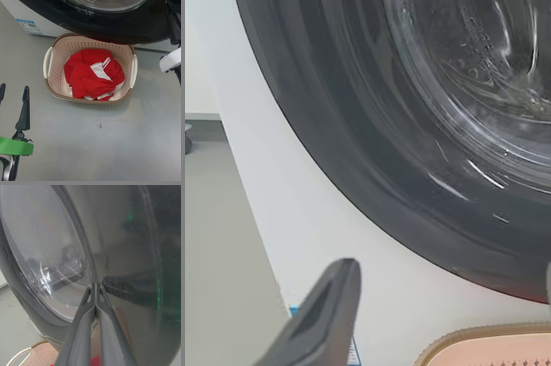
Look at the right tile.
depth of the white washing machine seen at [299, 264] relative to the spot at [534, 28], how much more
Give it in centimeters. About 13.6 cm.
what depth is the spot at [510, 91] at
Give it in centimeters. About 38.7 cm.
For this image, determine the depth of the spot at [489, 300]. Give it in centimeters. About 47.0 cm.
